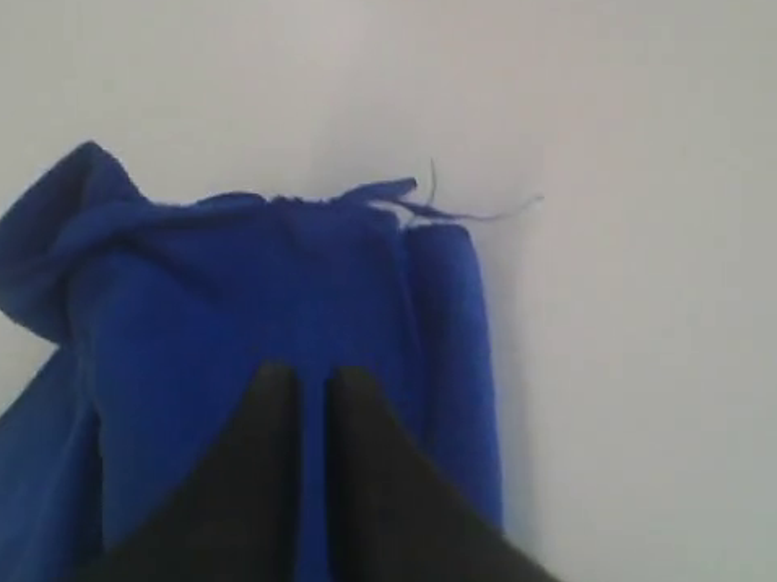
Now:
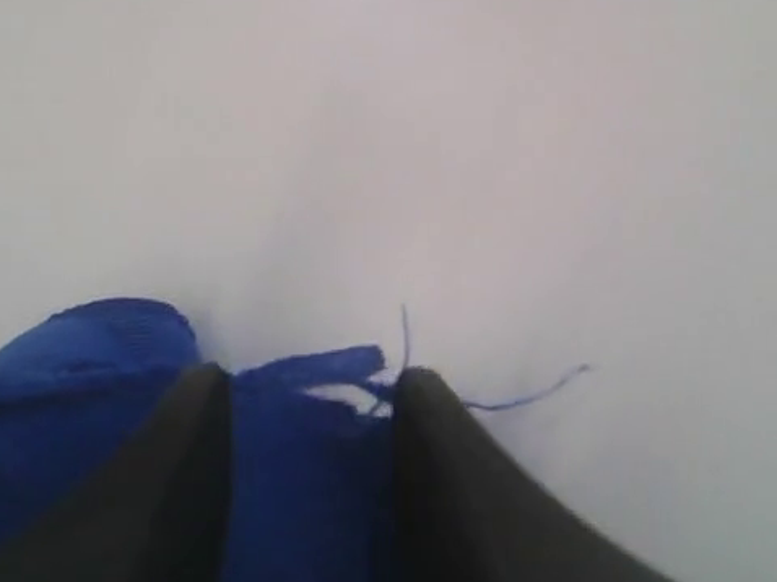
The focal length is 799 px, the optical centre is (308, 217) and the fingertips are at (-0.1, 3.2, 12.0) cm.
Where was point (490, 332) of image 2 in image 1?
[482, 179]
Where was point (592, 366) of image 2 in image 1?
[544, 192]
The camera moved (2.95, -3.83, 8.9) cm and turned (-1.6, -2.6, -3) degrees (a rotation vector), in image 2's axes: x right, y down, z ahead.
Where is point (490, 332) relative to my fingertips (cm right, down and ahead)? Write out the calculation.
In image 1: (482, 179)
Lens distortion: small
Corrected for the turn = (482, 179) rotated by (1.6, 2.6, 3) degrees = (523, 166)
Disparity in y = 166 − 332 = -166 px
Pixels from centre = 166 − 217 = -51 px
Depth = (focal length × move down − pixels from centre × move ahead) ÷ disparity = (799 × (-3.83) − (-51) × 8.9) ÷ (-166) = (-3060.17 − (-453.9)) ÷ (-166) = -2606.27 ÷ (-166) = 15.7 cm
Right of the camera = (x − centre x) × depth ÷ focal length = (490 − 308) × 15.7 ÷ 799 = 3.6 cm
Down from the camera = (y − centre y) × depth ÷ focal length = (332 − 217) × 15.7 ÷ 799 = 2.3 cm
Offset = (right, down, depth) − fingertips = (3.6, 2.3, 15.7) − (-0.1, 3.2, 12.0) = (3.7, -0.9, 3.7) cm
Is that point where the fingertips would close? no
